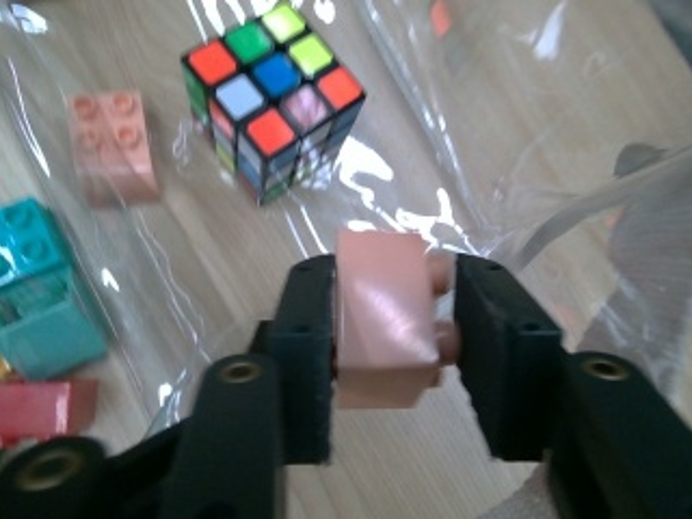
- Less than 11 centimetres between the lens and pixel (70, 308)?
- No.
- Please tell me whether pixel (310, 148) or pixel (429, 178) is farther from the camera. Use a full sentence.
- In terms of distance to the camera, between pixel (310, 148) and pixel (429, 178) the larger belongs to pixel (429, 178).
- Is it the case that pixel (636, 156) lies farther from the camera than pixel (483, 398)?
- Yes.
